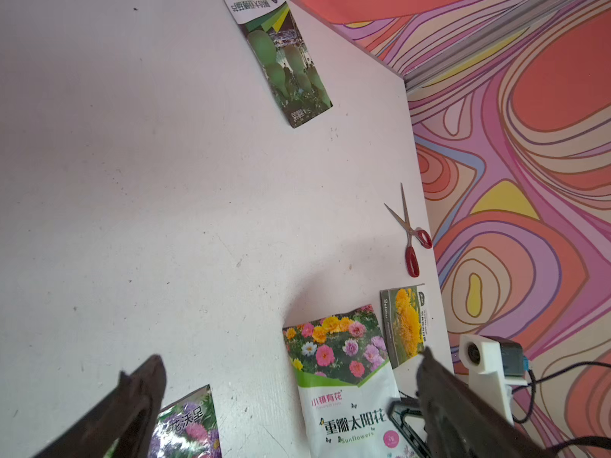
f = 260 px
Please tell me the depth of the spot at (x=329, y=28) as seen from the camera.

0.440 m.

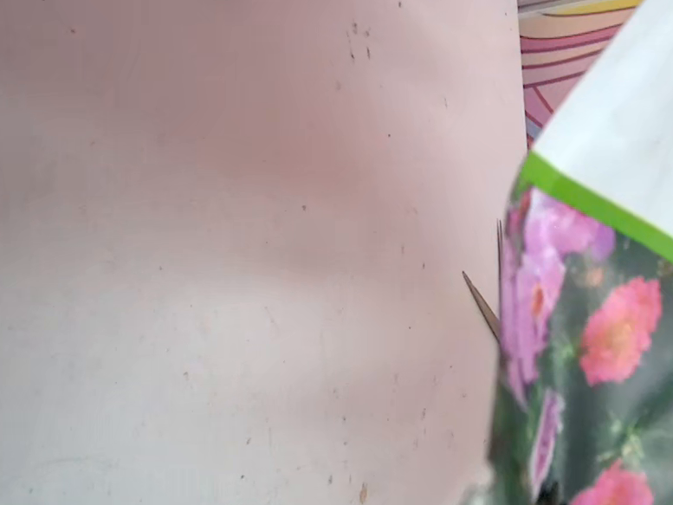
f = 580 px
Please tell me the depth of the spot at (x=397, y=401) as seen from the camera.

0.302 m.

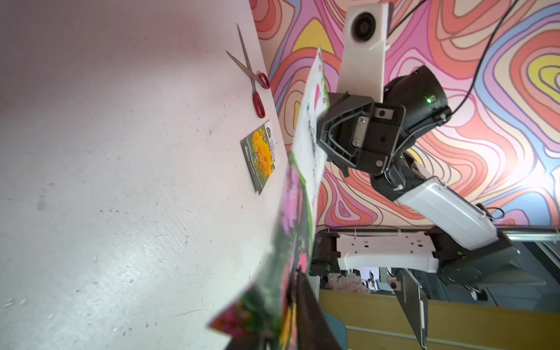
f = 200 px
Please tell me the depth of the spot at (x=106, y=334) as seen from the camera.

0.152 m.

